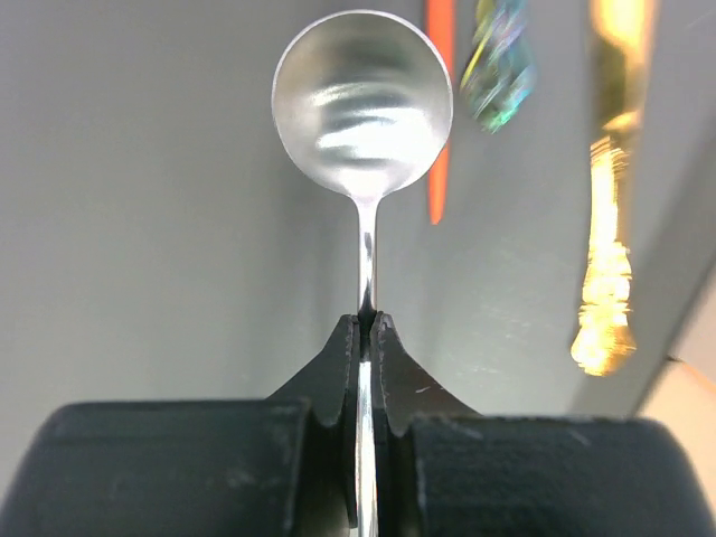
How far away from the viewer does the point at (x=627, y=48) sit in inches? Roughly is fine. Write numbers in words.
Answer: Seven inches.
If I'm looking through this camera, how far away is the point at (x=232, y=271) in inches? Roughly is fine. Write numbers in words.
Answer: Eight inches.
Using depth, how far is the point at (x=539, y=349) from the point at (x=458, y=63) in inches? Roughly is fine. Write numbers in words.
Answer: Six inches.
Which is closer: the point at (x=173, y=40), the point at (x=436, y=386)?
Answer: The point at (x=436, y=386).
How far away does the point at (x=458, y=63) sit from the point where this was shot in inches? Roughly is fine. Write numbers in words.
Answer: Seven inches.
